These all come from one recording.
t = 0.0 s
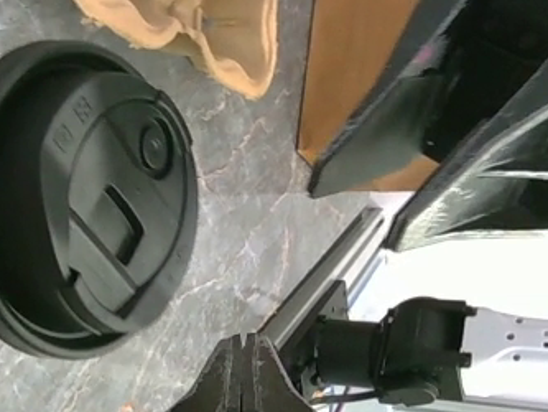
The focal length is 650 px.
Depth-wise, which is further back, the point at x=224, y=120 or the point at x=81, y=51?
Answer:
I think the point at x=224, y=120.
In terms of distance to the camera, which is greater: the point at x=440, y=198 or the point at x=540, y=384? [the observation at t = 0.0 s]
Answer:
It would be the point at x=540, y=384.
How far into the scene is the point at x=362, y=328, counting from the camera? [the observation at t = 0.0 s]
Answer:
Somewhere near 59.2 cm.
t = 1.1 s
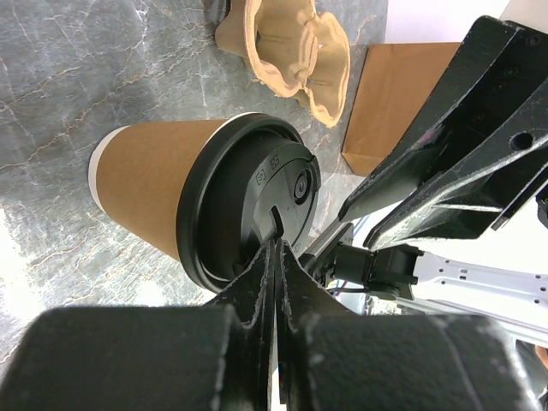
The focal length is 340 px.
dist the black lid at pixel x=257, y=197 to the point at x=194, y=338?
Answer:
Best guess: 9.9 cm.
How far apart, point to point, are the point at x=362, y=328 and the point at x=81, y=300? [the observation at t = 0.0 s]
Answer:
Somewhere around 46.7 cm.
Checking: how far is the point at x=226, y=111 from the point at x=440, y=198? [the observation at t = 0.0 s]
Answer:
I'd say 29.1 cm.
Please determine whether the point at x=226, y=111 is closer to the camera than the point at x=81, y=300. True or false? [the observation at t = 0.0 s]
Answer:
False.
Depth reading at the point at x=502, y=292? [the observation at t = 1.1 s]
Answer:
45.1 cm from the camera.
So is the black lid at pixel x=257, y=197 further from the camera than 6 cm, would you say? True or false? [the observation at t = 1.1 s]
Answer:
True.
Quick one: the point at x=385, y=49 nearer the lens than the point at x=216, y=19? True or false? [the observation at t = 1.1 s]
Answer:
False.
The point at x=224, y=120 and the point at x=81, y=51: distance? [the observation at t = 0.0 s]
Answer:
29.7 cm
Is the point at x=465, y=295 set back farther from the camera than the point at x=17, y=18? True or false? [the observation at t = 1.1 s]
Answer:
True.
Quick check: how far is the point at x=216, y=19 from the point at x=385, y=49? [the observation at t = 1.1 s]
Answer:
41.4 cm
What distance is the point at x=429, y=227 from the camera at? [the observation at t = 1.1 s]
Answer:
The depth is 18.2 cm.
